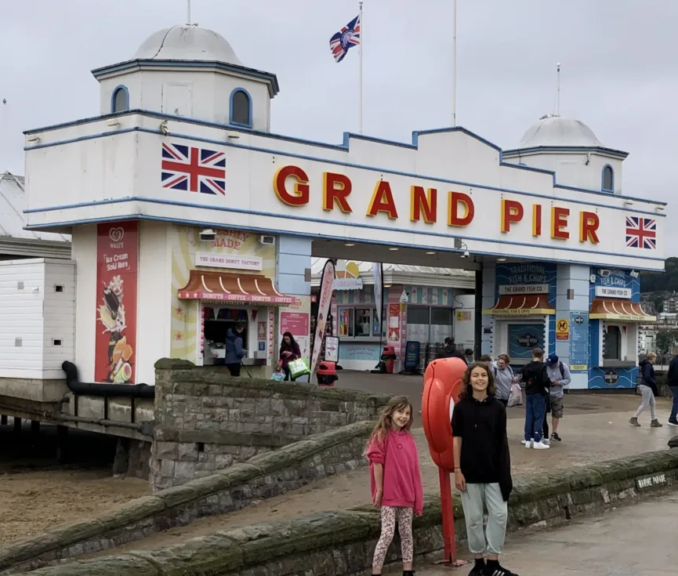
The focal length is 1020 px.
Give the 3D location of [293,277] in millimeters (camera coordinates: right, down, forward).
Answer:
(-1015, -245, 22734)

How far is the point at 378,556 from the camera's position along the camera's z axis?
7.72 metres

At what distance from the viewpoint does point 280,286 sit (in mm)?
22487

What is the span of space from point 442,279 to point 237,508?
2434 centimetres

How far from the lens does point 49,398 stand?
2176cm

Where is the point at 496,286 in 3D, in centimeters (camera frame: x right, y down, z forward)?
(486, -5, 3128)

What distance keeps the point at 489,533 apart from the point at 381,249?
60.8 ft

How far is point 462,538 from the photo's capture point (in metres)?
9.53

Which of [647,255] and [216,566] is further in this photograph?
[647,255]

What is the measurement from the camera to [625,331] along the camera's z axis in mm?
31775

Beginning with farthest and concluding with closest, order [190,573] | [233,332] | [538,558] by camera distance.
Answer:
[233,332] > [538,558] > [190,573]

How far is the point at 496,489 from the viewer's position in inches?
320

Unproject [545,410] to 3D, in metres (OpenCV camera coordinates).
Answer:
(3.50, 2.08, 17.23)

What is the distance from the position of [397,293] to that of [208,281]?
1682 centimetres

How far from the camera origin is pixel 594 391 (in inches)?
1201

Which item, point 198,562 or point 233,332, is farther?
point 233,332

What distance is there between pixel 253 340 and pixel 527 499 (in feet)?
40.4

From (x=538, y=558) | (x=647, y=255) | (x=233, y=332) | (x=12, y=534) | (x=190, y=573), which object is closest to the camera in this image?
(x=190, y=573)

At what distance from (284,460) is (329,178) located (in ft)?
30.6

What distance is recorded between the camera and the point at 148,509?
1388 cm

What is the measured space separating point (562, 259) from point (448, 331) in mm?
10281

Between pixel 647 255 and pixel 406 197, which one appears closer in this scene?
pixel 406 197

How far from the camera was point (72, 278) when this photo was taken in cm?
2206
